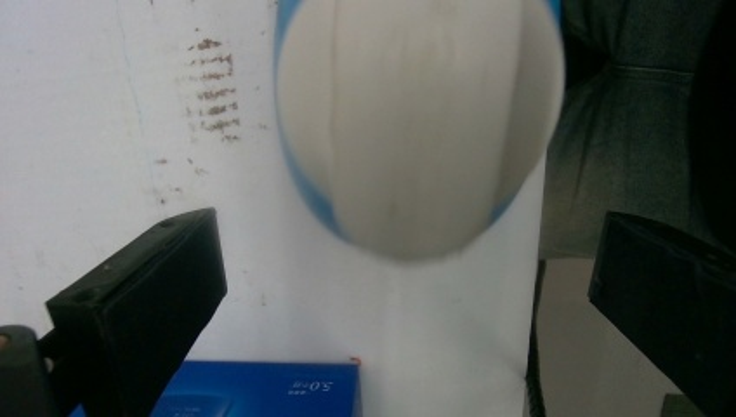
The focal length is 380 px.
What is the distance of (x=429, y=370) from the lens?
0.326 meters

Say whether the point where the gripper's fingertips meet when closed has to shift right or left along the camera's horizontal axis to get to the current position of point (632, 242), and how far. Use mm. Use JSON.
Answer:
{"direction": "right", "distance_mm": 45}

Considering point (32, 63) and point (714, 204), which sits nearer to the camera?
point (32, 63)

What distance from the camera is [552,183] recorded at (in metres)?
0.460

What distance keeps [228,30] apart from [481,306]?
0.282 m

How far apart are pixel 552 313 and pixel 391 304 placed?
0.986 metres

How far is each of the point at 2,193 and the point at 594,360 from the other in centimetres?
138.3

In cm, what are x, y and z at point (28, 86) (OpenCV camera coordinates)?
(-25.4, -9.2, 28.0)

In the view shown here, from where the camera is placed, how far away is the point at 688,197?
15.57 inches

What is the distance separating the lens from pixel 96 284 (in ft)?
0.201

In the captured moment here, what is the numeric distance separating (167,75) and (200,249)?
24.4 cm

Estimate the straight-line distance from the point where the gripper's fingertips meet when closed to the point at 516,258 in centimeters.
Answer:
21.1

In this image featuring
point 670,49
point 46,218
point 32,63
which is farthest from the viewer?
point 670,49

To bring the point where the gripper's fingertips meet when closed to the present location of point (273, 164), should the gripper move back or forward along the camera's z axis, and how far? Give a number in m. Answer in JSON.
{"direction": "forward", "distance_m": 0.171}

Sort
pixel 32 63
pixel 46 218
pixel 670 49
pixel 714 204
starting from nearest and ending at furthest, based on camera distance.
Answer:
1. pixel 32 63
2. pixel 46 218
3. pixel 670 49
4. pixel 714 204

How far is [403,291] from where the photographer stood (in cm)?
30.7

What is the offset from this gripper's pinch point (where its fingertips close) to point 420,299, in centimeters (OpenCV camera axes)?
(3.3, 6.7, 19.4)

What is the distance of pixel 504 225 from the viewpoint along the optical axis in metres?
0.287

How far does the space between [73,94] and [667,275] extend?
0.361 meters

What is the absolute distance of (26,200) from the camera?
30.5 cm

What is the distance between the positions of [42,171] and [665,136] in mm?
571

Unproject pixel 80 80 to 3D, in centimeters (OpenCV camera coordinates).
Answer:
(-21.3, -9.5, 27.7)

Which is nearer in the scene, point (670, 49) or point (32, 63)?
point (32, 63)

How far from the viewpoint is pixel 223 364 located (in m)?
0.334

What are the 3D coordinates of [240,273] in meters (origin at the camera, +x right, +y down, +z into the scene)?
(-0.106, 0.053, 0.311)

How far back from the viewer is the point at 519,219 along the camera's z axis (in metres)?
0.285

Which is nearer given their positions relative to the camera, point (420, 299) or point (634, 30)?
point (420, 299)
